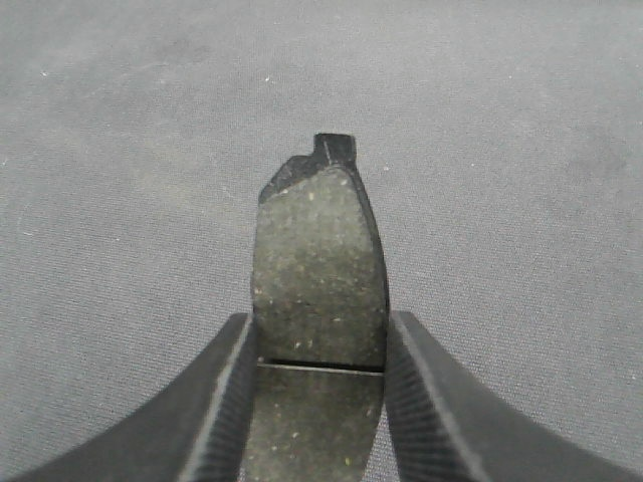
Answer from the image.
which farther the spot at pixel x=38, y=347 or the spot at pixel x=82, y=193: the spot at pixel x=82, y=193
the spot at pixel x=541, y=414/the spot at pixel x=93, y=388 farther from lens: the spot at pixel x=93, y=388
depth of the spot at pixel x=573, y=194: 15.0 inches
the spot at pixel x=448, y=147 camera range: 16.7 inches
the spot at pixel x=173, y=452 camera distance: 2.5 inches
